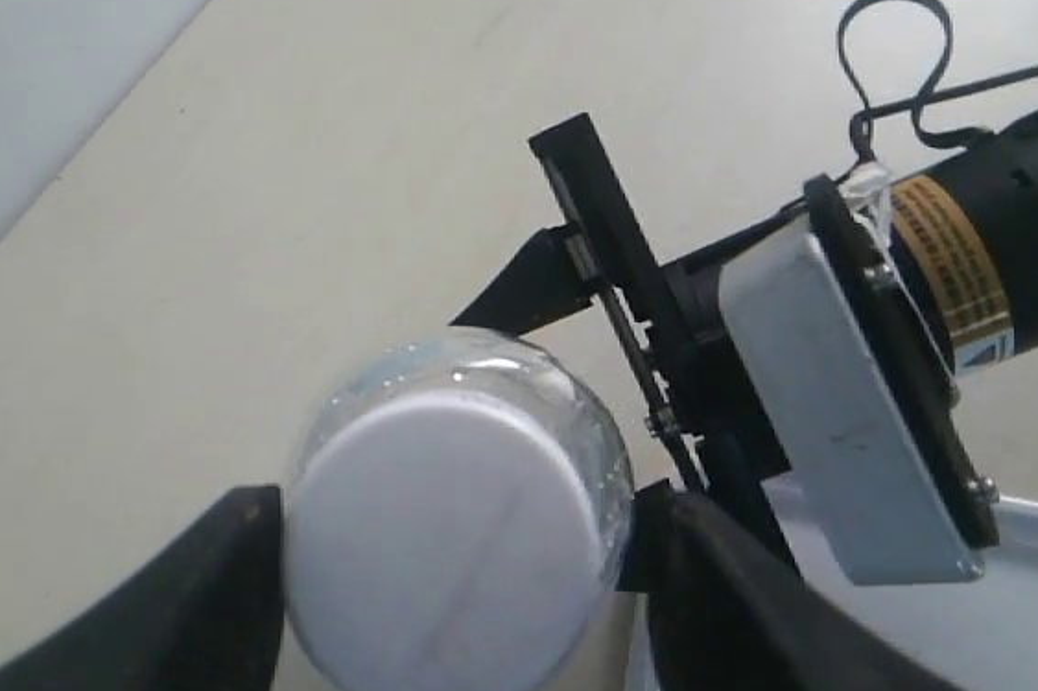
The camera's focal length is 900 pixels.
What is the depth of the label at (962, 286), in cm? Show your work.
Actual size ≈ 5.1 cm
Endpoints: (916, 177), (994, 362)
Size in pixels = √((994 - 916)² + (362 - 177)²) = 201 px
Depth = focal length × actual size / size in pixels = 900 × 5.1 / 201 = 22.8 cm
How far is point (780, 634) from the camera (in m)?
0.08
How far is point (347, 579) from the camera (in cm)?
10.5
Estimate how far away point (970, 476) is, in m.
0.17
